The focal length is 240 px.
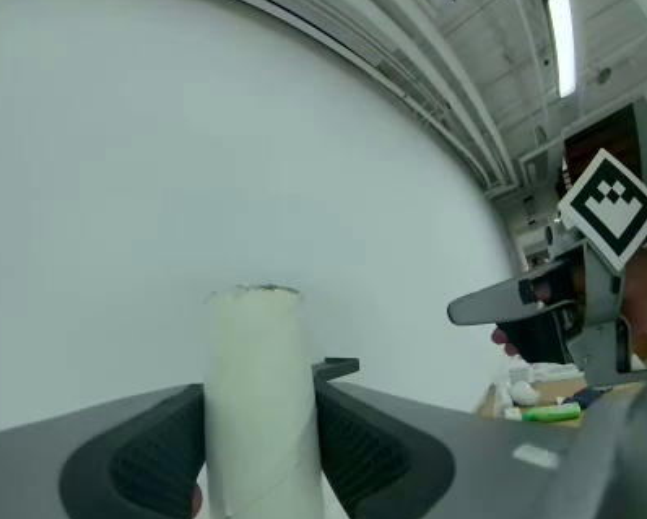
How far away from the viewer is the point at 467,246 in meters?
1.560

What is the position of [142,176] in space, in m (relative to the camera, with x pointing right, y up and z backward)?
(-0.312, 0.152, -0.343)

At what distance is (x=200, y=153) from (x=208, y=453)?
0.520m

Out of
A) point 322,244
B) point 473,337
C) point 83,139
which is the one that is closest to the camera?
point 83,139

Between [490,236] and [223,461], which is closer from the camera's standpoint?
[223,461]

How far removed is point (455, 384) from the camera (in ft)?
3.054

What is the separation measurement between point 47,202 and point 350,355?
2.143 feet

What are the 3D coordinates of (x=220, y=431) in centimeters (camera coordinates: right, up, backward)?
(-3.5, -6.5, -7.4)

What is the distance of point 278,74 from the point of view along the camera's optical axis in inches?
29.93

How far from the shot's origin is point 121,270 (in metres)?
0.281

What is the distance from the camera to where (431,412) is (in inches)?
2.66

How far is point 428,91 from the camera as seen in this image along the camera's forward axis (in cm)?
164.2

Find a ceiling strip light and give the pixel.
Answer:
(561, 20)

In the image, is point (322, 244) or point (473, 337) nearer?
point (322, 244)

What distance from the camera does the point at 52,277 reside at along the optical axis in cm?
20.8

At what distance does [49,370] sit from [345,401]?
37.4cm

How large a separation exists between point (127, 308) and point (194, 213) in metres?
0.201

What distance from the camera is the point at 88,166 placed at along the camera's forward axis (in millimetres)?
279
